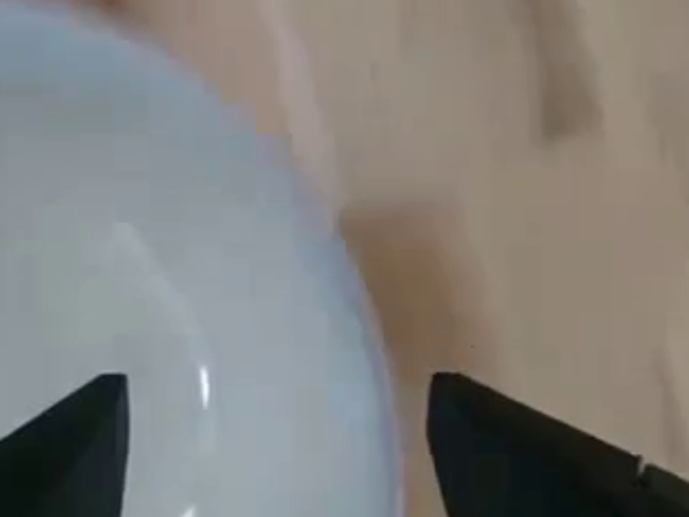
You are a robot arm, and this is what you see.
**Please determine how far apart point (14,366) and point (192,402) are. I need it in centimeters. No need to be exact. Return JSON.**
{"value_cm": 5}

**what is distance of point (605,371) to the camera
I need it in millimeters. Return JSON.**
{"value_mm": 230}

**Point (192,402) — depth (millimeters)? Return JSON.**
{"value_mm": 209}

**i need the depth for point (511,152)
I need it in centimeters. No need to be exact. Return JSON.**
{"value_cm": 23}

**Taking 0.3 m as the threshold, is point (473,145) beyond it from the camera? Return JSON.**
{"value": false}

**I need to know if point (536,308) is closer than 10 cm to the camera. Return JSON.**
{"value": false}

